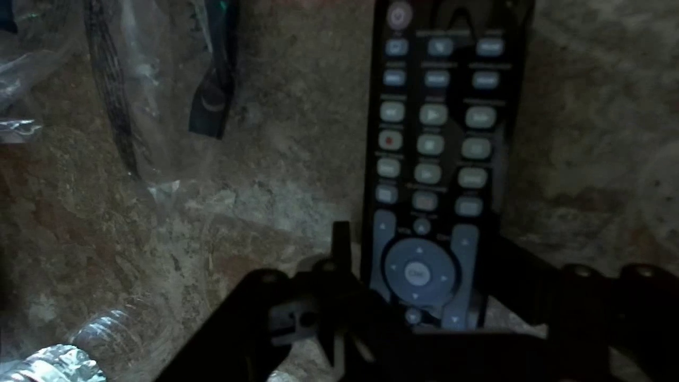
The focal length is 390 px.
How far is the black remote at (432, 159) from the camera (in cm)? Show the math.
Real size ~ 4.6 cm
Edges: (366, 154), (506, 166)
Size in pixels = sqrt((506 - 366)**2 + (166 - 154)**2) = 141 px
Depth = focal length * real size / size in pixels = 390 * 4.6 / 141 = 12.7 cm
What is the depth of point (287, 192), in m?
0.18
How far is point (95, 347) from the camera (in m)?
0.26
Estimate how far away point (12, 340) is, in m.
0.29
